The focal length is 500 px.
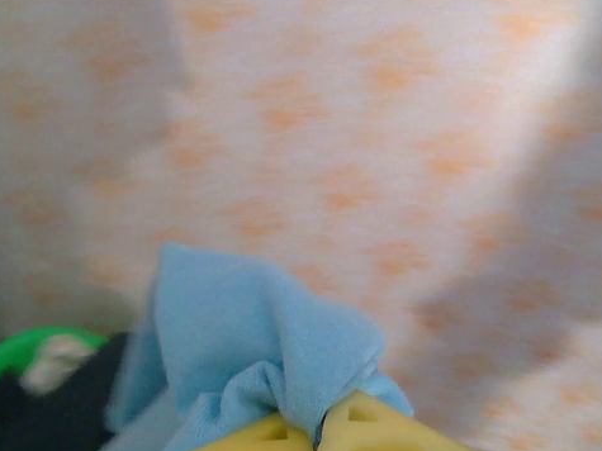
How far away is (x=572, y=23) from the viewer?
0.341 metres

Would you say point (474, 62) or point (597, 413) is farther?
point (597, 413)

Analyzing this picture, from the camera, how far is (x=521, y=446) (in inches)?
26.05

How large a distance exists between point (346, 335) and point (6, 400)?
0.519m

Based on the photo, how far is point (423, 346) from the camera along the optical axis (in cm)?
56.0

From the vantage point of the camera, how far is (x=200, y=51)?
38.5cm

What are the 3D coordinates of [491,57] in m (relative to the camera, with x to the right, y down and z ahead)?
(0.139, -0.122, 0.362)

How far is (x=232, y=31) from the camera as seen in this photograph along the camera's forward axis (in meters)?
0.372

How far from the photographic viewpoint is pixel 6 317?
0.607 metres

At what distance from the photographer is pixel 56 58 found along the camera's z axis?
0.401m

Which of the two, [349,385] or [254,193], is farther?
[254,193]

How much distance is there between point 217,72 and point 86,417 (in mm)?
330

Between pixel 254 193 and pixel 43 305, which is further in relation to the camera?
pixel 43 305

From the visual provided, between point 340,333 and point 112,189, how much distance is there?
42.9 cm

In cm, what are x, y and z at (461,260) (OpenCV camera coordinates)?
(15.6, 3.4, 47.8)

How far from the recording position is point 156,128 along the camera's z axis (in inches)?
16.90

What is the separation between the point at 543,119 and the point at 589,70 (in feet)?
0.150
